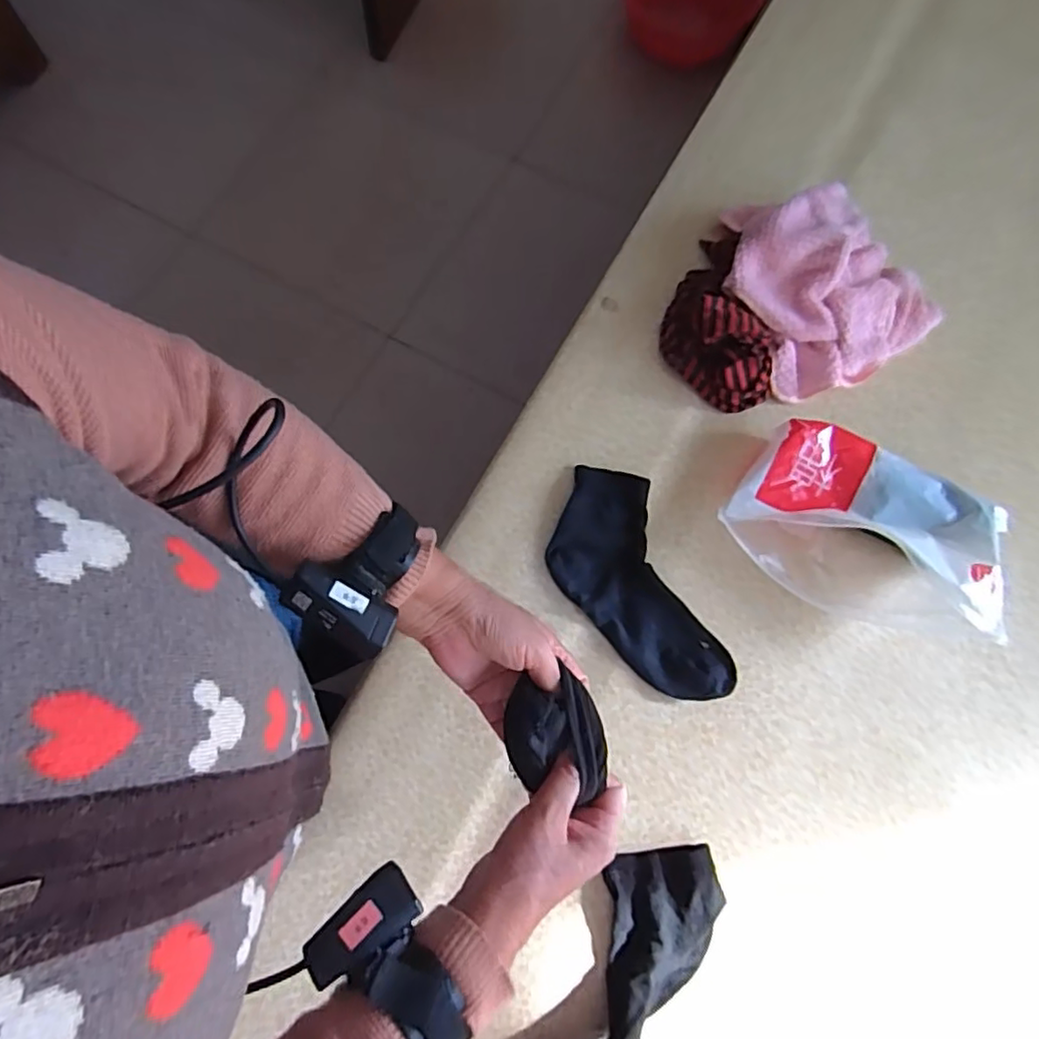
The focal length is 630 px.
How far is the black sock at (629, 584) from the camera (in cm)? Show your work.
Endpoints: (579, 465), (690, 701)
Real span ≈ 24.9 cm
Span in the image = √((690 − 579)² + (701 − 465)²) = 261 px
Depth = focal length × real span ÷ span in the image = 630 × 24.9 ÷ 261 = 60.1 cm
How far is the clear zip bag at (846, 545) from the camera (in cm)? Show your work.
Endpoints: (731, 496), (1006, 636)
Real span ≈ 29.0 cm
Span in the image = √((1006 − 731)² + (636 − 496)²) = 309 px
Depth = focal length × real span ÷ span in the image = 630 × 29.0 ÷ 309 = 59.1 cm
